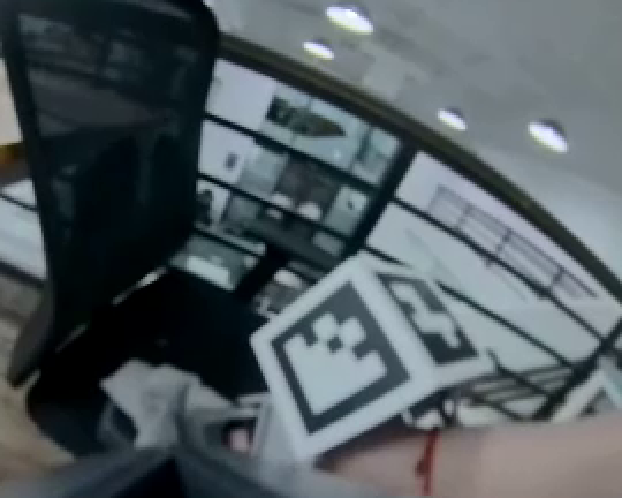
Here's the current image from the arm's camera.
Pixel <362, 448> or pixel <49, 259>, which one's closer? Tell me briefly.
=> That's pixel <362, 448>.
Compare the depth of pixel <137, 236> and pixel <390, 459>. Which is farther? Tell me briefly.
=> Pixel <137, 236> is further.
Say the depth of pixel <100, 404>. Tell me briefly.
=> Around 391 mm.
How far into the scene is pixel <77, 111>, counting from the camera? Tell me briefly.
=> The camera is 294 mm from pixel <77, 111>.
What's the distance from my viewpoint to pixel <448, 432>? Tell me briefly.
=> 160 mm.
